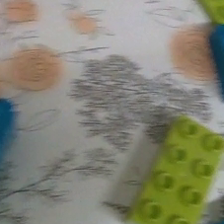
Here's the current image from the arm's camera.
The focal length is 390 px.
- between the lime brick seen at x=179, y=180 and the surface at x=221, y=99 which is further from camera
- The surface at x=221, y=99.
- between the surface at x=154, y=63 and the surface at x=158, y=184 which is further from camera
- The surface at x=154, y=63.
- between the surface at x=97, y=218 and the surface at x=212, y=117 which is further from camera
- The surface at x=212, y=117.
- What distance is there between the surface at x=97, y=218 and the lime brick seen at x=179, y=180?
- 4.6 cm.
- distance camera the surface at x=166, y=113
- 23.3 cm.
